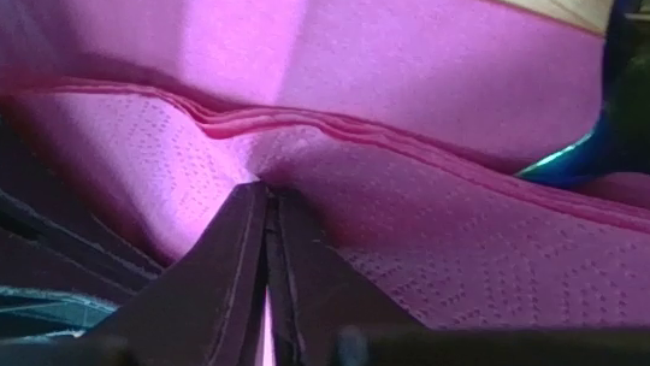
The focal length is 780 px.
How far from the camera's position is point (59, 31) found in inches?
6.30

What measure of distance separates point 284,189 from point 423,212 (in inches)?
1.15

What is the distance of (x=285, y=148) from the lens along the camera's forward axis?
130mm

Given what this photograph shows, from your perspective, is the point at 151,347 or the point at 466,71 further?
the point at 466,71

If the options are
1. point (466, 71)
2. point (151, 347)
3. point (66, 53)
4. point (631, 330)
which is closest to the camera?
point (631, 330)

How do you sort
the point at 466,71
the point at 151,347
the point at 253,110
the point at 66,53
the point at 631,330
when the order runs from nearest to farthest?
1. the point at 631,330
2. the point at 151,347
3. the point at 466,71
4. the point at 253,110
5. the point at 66,53

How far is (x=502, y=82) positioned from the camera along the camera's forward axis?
0.326ft

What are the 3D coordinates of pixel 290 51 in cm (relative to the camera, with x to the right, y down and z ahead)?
(-0.5, -2.1, 12.0)

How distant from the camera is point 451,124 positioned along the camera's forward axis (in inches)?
4.31

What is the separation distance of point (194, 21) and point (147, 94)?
0.94 inches

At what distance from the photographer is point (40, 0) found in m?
0.16

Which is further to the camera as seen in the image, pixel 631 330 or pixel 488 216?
pixel 488 216

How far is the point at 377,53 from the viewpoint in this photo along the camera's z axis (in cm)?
11.0

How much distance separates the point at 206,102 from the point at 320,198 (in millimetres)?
29

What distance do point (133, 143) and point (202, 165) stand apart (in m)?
0.02

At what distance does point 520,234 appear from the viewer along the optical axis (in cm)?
11.0

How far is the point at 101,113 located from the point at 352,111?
65mm

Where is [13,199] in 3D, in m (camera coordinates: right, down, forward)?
(-0.064, 0.003, 0.155)

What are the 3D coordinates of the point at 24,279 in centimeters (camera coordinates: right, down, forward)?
(-6.1, 2.0, 15.7)

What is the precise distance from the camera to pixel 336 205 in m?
0.13

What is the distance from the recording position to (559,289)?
0.366ft

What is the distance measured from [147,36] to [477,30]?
0.228 feet
